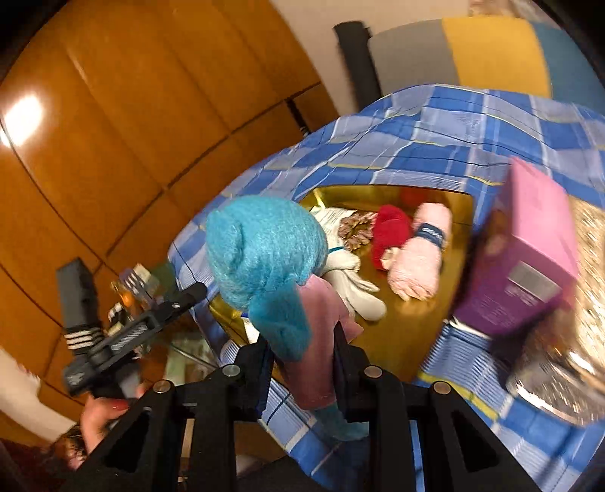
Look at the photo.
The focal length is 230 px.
Next: the surface at [190, 346] or the fuzzy teal plush toy seen at [264, 250], which is closer to the camera? the fuzzy teal plush toy seen at [264, 250]
What's the camera depth reading for the surface at [447, 323]? Answer in inches. 7.5 in
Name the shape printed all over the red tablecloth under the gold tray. The cloth under the gold tray is blue and white, not red, and has a checked pattern.
Farther one, the surface at [154, 94] or the surface at [233, 69]? the surface at [233, 69]
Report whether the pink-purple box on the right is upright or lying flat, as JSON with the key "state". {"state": "upright"}
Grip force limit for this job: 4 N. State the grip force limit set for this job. 4 N
Please compute the straight-line distance between the surface at [298, 323] and the fuzzy teal plush toy seen at [264, 250]. Answer in inches. 1.3 in
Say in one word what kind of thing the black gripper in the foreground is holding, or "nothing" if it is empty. Toy
